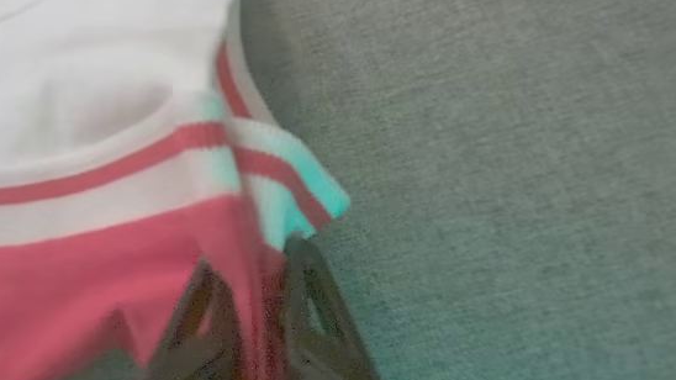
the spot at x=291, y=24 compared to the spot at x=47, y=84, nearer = spot at x=47, y=84
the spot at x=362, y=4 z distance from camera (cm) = 18.0
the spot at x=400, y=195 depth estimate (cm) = 15.2
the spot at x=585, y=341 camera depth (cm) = 13.5
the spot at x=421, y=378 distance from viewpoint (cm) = 13.4
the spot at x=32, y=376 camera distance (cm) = 11.9
